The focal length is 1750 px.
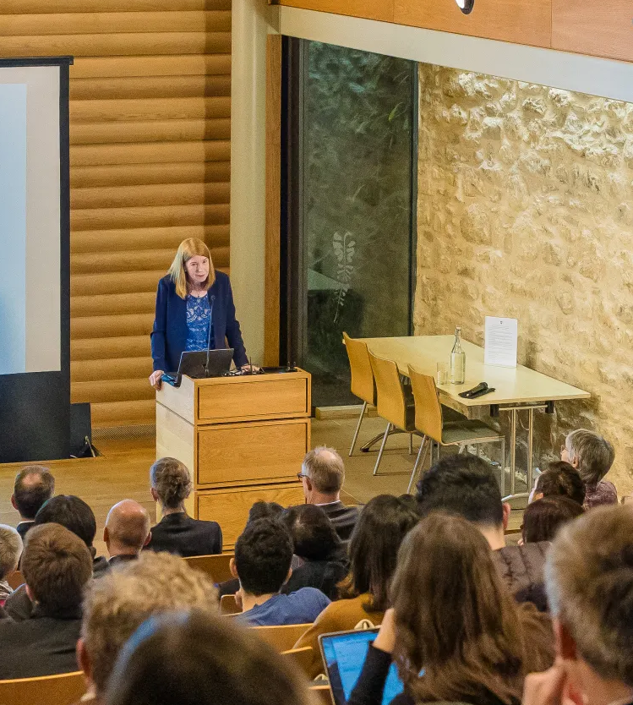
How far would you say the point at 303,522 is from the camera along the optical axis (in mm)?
5513

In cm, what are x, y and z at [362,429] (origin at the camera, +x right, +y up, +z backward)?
(30, -51, -1143)

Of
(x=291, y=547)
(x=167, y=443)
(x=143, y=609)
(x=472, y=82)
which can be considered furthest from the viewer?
(x=472, y=82)

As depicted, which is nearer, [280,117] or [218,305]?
[218,305]

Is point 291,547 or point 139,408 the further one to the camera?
point 139,408

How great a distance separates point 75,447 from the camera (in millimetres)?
10824

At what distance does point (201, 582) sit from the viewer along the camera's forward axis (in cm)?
304

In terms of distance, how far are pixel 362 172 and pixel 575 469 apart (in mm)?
5925

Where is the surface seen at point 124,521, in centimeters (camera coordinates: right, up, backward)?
(-61, -54, -553)

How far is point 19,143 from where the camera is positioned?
33.2 feet

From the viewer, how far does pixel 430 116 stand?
11488 mm

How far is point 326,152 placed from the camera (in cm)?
1159

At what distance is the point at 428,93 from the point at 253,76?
1.21m

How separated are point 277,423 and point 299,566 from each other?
317 centimetres

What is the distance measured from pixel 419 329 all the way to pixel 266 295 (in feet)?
3.40

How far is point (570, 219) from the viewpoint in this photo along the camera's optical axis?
992cm

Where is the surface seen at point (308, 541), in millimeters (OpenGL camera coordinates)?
(-24, -596, -5501)

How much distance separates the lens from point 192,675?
127 centimetres

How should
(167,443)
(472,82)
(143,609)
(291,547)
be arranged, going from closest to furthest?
1. (143,609)
2. (291,547)
3. (167,443)
4. (472,82)

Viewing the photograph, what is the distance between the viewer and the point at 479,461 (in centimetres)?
487

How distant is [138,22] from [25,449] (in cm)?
279

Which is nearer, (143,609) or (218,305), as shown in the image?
(143,609)

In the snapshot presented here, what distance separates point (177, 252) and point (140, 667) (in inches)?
348
